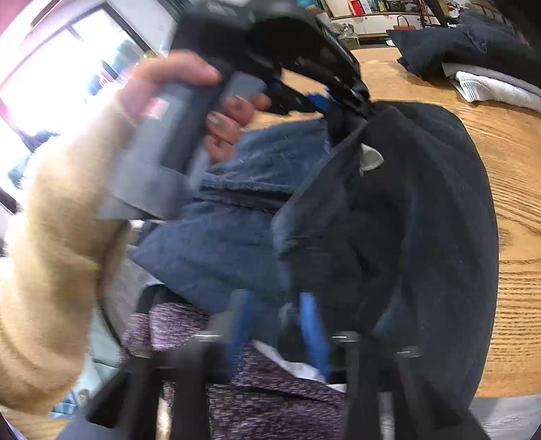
1. Depth reading at the spot at pixel (241, 404)?
0.140 m.
2. Depth reading at the spot at pixel (157, 312)?
0.219 m.
3. Depth reading at the spot at pixel (389, 148)?
0.162 m.
4. Depth reading at the spot at pixel (120, 371)?
0.049 m.
5. Depth reading at the spot at pixel (369, 205)?
0.151 m.
6. Depth reading at the spot at pixel (257, 276)?
0.170 m.
7. what is distance of the spot at pixel (244, 389) to the camera
0.153 m.
8. For the log: distance between the spot at pixel (257, 276) and the spot at pixel (244, 389)?
0.112 m.
